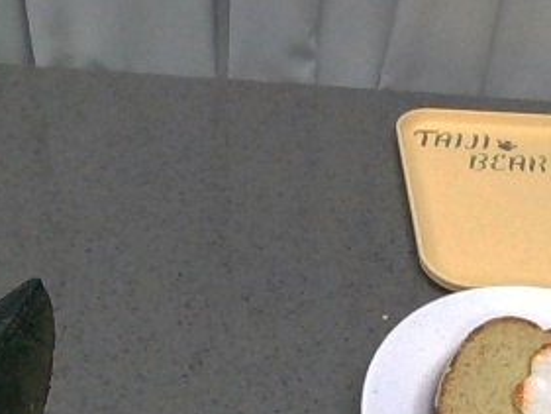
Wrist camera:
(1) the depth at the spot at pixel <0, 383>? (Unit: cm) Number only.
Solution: 8.4
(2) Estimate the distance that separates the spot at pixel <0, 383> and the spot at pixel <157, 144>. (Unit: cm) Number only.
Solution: 57.4
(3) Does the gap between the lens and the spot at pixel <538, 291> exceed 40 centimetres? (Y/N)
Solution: Y
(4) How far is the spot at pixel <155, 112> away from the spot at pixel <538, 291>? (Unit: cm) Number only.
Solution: 36.6
